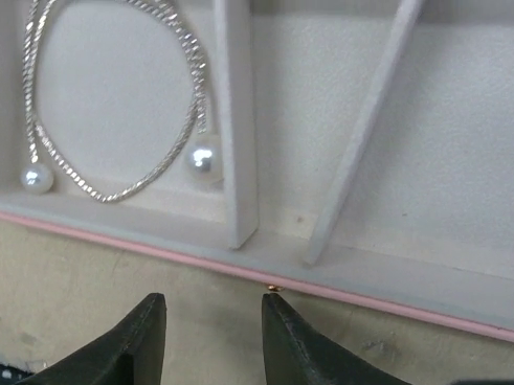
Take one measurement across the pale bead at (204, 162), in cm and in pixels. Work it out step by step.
Actual span ≈ 1.6 cm
Edges: (204, 134), (204, 182)
Apparent span = 182 - 134 = 48 px
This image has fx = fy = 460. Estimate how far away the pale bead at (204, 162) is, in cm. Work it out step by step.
Depth = focal length * actual span / apparent span = 460 * 1.6 / 48 = 15.3 cm
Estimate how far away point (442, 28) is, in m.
0.117
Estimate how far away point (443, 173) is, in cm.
12.7
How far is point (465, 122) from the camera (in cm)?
12.2
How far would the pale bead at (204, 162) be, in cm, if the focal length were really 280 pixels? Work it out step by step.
Depth = focal length * actual span / apparent span = 280 * 1.6 / 48 = 9.3 cm
